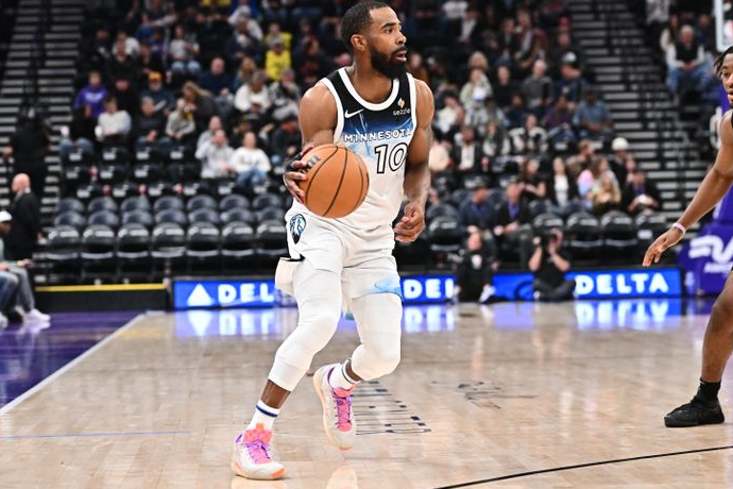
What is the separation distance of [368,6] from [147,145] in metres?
13.7

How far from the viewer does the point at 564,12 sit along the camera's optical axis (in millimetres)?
22659

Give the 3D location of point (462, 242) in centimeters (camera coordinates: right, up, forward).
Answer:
(143, 2, 1775)

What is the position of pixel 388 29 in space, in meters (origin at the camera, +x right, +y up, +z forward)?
(0.10, 1.00, 5.49)

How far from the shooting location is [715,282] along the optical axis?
1732 centimetres

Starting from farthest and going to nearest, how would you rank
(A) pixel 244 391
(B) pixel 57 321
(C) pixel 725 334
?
(B) pixel 57 321, (A) pixel 244 391, (C) pixel 725 334

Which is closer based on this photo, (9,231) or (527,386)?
(527,386)

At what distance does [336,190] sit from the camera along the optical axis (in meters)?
5.07

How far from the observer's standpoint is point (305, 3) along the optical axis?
73.0 ft

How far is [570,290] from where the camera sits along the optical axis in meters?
17.3

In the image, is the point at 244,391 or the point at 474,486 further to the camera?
the point at 244,391

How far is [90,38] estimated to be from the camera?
70.4ft

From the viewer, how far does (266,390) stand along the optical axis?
5.35 m

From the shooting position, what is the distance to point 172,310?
16681 mm

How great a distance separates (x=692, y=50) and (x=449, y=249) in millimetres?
6767

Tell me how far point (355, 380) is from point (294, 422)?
44.8 inches

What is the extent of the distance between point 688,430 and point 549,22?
16895mm

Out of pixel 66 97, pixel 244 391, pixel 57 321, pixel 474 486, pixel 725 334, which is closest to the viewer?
pixel 474 486

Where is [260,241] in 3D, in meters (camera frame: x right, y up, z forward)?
(-1.57, 0.04, 17.58)

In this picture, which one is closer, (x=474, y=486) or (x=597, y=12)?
(x=474, y=486)

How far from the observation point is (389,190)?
5665mm

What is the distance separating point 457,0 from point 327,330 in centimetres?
1820

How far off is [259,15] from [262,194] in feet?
17.8
